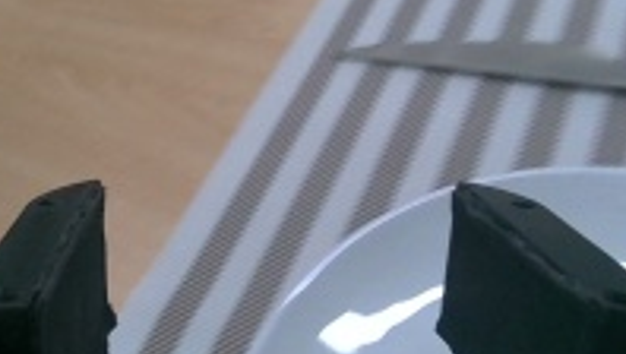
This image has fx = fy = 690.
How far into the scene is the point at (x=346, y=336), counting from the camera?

20.8 cm

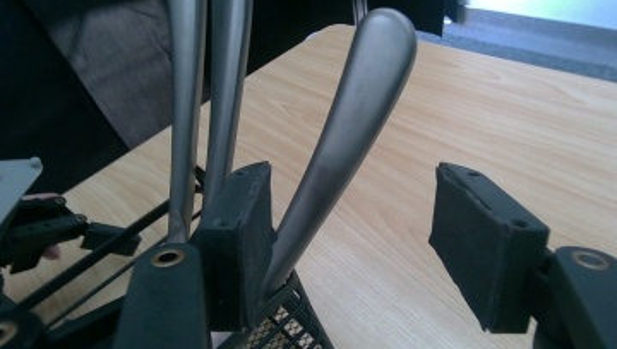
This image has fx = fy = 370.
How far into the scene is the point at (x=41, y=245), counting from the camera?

26.3 cm

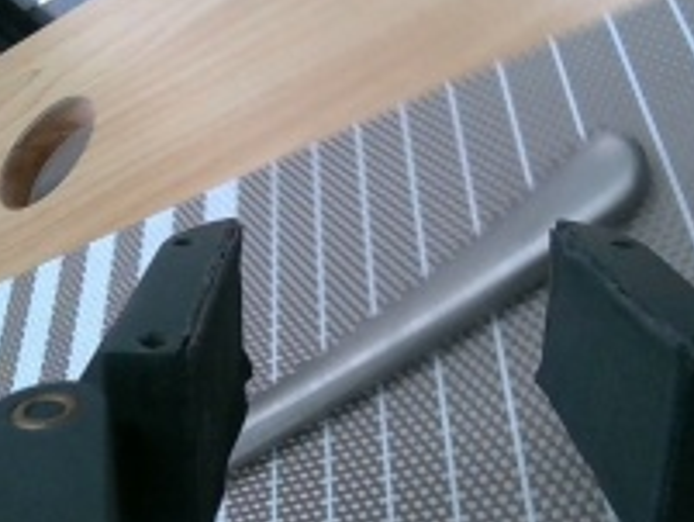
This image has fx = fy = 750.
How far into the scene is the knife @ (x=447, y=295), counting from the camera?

14.8 cm

